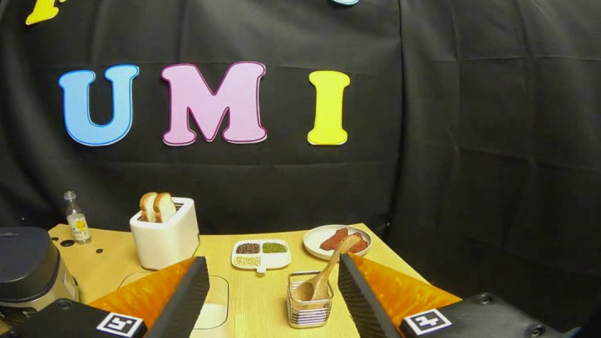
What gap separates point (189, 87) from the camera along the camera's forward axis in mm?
802

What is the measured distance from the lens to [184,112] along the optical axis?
81.3cm

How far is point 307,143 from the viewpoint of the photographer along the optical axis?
100.1 cm

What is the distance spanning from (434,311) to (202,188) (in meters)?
0.899

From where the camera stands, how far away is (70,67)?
2.007ft

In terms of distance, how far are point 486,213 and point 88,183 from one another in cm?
144.5

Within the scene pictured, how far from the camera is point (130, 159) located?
77.4 centimetres

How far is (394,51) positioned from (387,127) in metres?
0.424

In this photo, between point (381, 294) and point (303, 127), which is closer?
point (381, 294)

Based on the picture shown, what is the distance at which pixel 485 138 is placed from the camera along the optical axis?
81.9 cm

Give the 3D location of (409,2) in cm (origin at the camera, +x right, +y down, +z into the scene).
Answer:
(60.3, -94.6, 104.5)

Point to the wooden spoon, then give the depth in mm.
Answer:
[325,271], 451 mm

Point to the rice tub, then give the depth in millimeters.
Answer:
(212, 321), 425 millimeters

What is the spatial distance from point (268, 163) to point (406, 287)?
0.873 metres

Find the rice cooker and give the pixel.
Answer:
(10, 264)

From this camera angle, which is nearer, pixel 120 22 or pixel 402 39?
pixel 120 22

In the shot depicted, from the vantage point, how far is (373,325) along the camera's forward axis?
0.277 feet

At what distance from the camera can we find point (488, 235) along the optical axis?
784 millimetres

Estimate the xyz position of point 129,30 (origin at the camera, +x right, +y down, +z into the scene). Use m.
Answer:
(-0.601, -0.547, 0.676)

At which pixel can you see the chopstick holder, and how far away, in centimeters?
(309, 309), 41.2 centimeters
